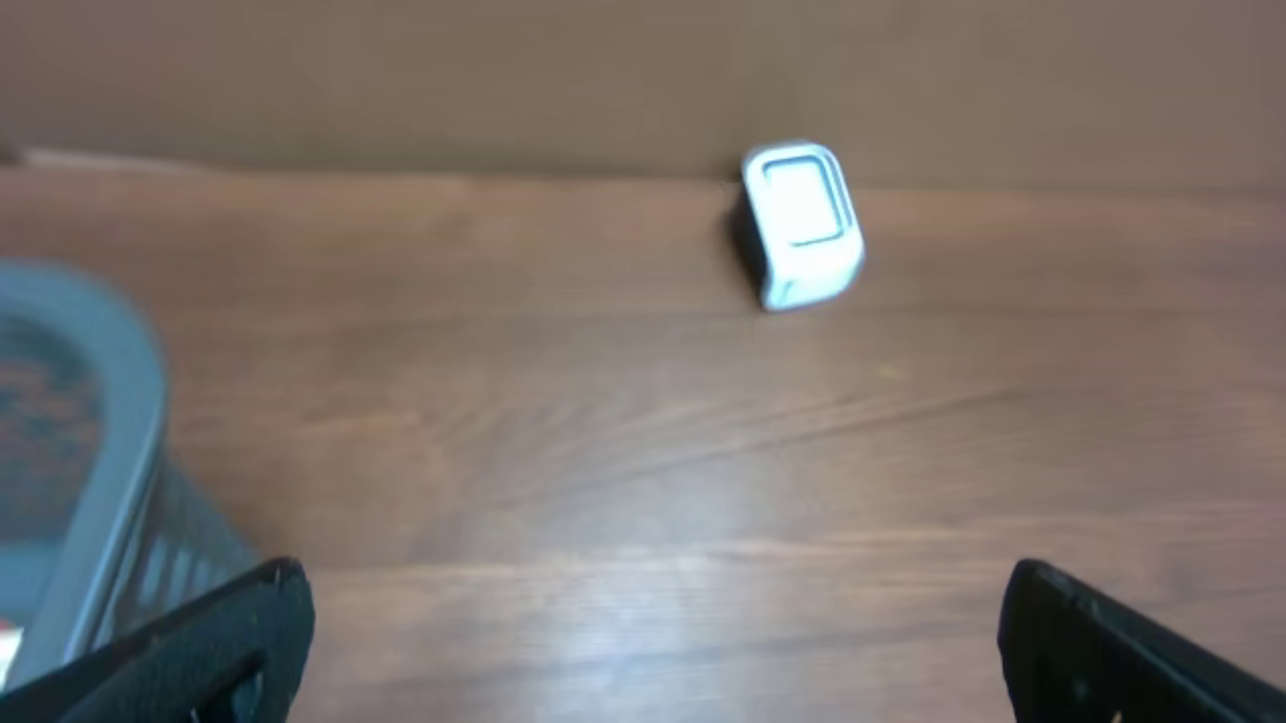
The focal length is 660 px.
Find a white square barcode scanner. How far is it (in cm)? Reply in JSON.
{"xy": [792, 177], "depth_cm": 58.4}
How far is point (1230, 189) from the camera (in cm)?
78.9
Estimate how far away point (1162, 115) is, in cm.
67.5
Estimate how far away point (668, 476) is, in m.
0.52
